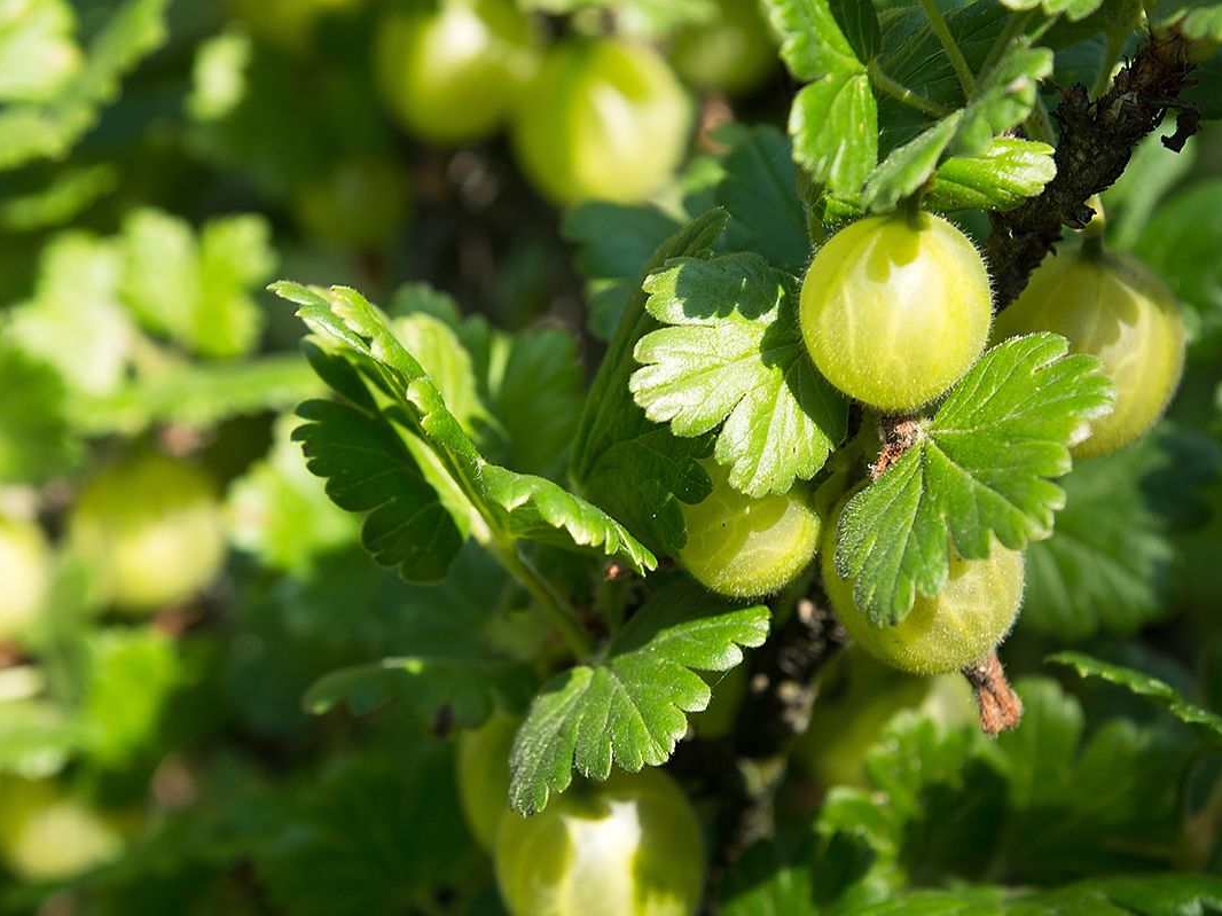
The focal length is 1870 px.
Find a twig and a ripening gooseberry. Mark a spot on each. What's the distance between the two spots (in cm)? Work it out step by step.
Twig: pixel (1089, 158), depth ~ 16.4 cm
Ripening gooseberry: pixel (1110, 334), depth ~ 18.0 cm
Gap in the image plane ~ 1.5 cm
Depth gap = 18.0 - 16.4 = 1.6 cm
Straight-line distance = sqrt(gap in the image plane**2 + depth gap**2) = sqrt(1.5**2 + 1.6**2) = 2.2 cm
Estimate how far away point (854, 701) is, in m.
0.219
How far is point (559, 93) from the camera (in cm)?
29.7
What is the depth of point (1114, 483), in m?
0.244
